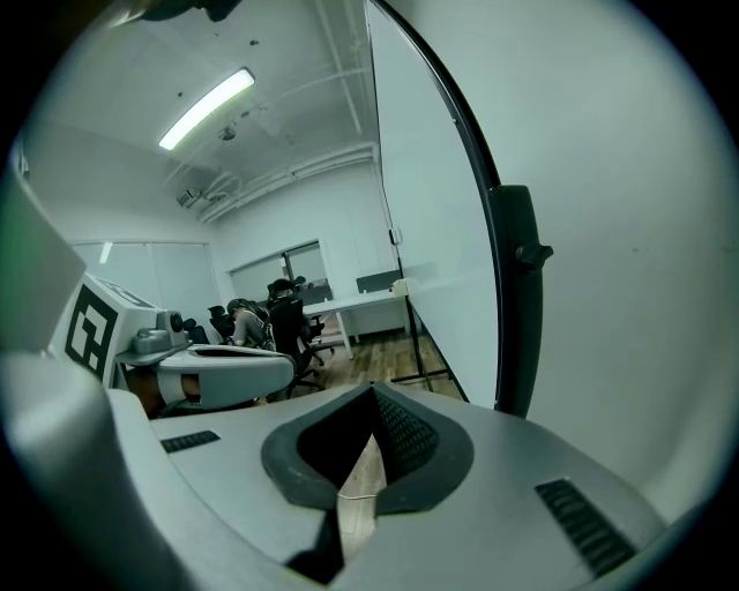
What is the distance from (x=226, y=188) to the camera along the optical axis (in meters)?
2.393

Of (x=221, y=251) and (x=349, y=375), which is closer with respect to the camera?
(x=349, y=375)

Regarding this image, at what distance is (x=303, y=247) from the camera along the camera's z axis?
9.370 feet

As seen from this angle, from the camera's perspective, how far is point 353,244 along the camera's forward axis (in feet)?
8.765

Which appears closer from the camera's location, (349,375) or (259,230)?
(349,375)

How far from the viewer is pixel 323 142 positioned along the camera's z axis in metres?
2.458

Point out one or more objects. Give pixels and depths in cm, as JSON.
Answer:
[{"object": "frame post", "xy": [514, 301], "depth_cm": 12.2}]

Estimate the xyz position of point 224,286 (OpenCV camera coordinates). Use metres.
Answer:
(-2.998, -0.159, 2.952)

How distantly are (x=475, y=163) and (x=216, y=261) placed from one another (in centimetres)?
424.5

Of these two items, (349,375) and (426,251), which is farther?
(349,375)

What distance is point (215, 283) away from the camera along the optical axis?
2752mm

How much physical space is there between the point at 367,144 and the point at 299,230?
1728 millimetres

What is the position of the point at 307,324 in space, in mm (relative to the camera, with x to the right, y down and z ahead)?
(-844, 404, 2224)

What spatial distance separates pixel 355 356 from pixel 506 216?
2.447 m

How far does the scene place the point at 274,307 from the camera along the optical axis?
4.431 ft

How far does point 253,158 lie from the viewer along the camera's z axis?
235.3cm

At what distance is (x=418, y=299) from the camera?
0.779 metres

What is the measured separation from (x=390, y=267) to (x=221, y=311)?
2.793 metres
